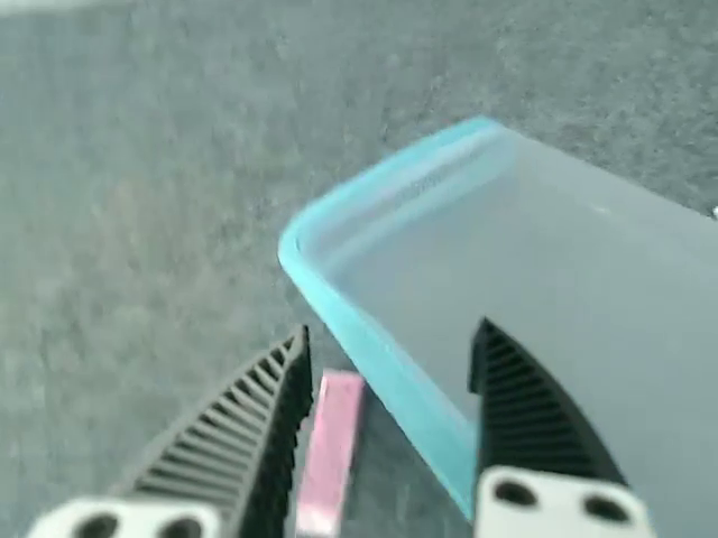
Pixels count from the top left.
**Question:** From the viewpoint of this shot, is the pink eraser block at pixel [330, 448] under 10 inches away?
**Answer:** yes

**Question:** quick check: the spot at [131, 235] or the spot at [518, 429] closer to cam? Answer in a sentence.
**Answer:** The spot at [131, 235] and the spot at [518, 429] differ in depth, and the closer of them is the spot at [518, 429].

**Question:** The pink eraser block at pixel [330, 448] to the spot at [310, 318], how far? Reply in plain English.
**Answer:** Straight-line distance, the pink eraser block at pixel [330, 448] to the spot at [310, 318]: 2.3 inches.

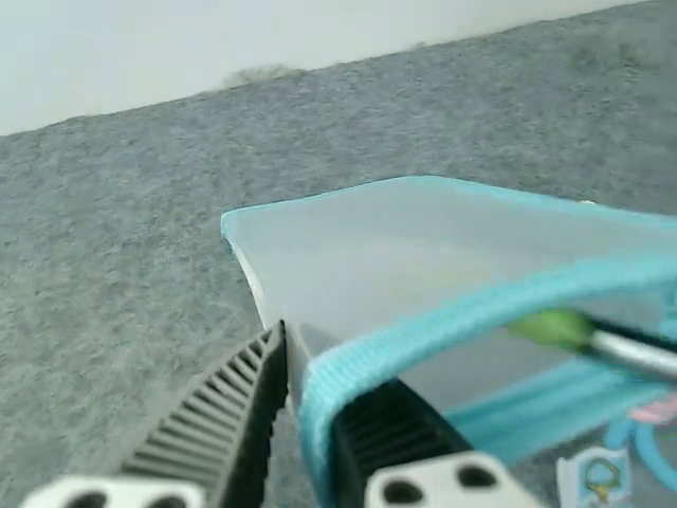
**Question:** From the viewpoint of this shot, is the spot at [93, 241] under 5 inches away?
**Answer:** no

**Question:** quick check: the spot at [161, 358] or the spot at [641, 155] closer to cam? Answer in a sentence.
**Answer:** The spot at [161, 358] and the spot at [641, 155] differ in depth, and the closer of them is the spot at [161, 358].

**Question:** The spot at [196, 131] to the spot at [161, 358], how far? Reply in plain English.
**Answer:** Straight-line distance, the spot at [196, 131] to the spot at [161, 358]: 6.8 inches.

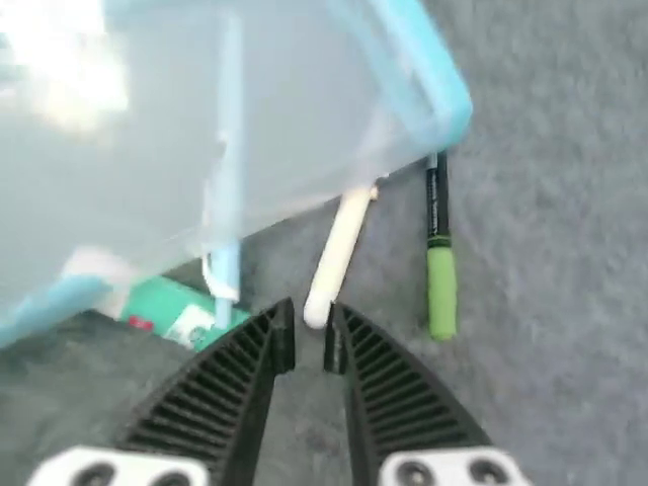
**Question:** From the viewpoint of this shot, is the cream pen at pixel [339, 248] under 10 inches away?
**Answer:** yes

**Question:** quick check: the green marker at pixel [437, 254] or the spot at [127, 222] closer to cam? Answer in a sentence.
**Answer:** The green marker at pixel [437, 254] and the spot at [127, 222] differ in depth, and the closer of them is the spot at [127, 222].

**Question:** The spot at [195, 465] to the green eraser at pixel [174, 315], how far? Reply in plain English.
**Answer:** Straight-line distance, the spot at [195, 465] to the green eraser at pixel [174, 315]: 4.1 inches.

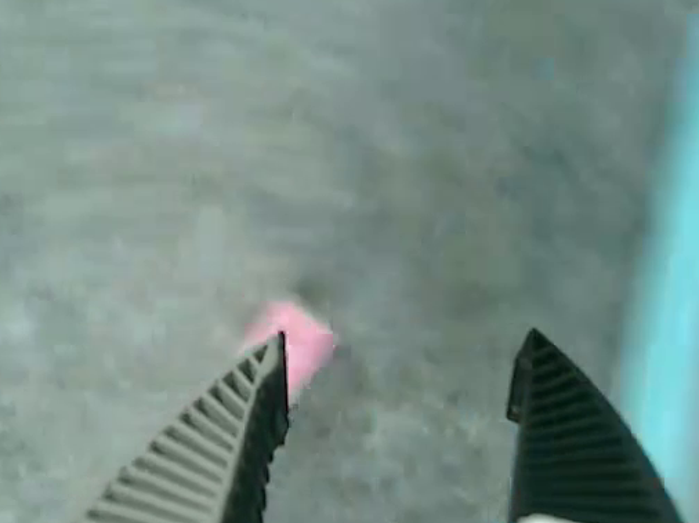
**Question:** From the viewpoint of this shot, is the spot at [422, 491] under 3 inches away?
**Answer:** no

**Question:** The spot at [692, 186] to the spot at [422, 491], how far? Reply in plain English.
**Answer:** Straight-line distance, the spot at [692, 186] to the spot at [422, 491]: 4.7 inches.

